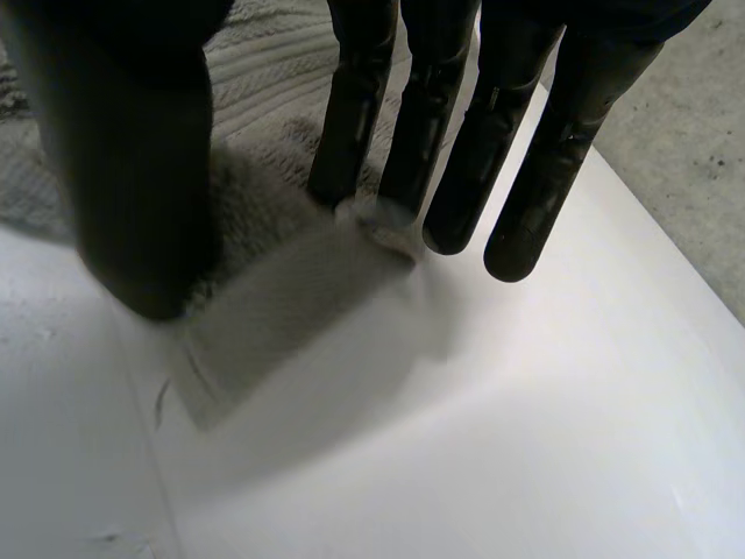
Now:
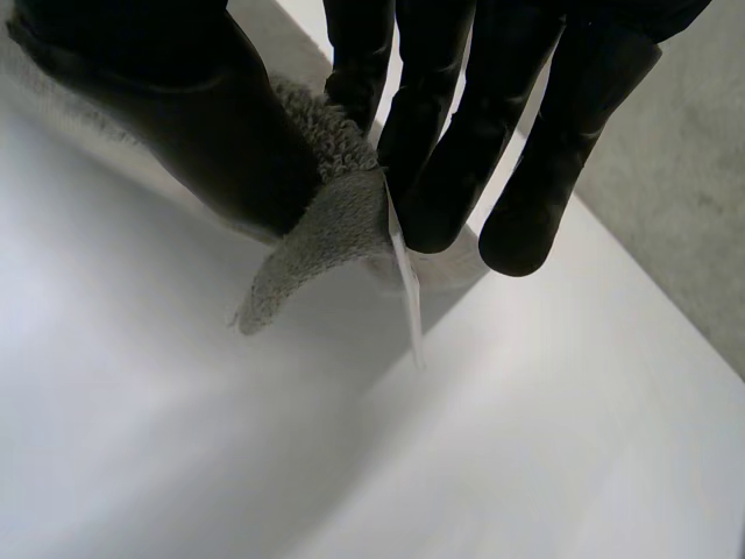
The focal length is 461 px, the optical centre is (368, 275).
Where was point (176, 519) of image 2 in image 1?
out of view
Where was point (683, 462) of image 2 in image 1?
out of view
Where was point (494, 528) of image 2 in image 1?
out of view
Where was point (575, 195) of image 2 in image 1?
[708, 286]
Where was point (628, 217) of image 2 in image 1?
out of view
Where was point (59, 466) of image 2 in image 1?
out of view
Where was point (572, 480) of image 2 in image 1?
out of view
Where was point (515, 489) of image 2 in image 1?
out of view
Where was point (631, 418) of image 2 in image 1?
out of view
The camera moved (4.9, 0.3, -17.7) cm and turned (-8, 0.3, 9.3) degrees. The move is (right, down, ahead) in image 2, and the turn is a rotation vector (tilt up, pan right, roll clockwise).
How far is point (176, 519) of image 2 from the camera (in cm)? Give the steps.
Match in image 1: out of view, so can't triangulate
Estimated depth ≈ 20.8 cm
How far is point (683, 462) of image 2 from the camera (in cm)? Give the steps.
Match in image 1: out of view, so can't triangulate
Estimated depth ≈ 41.0 cm
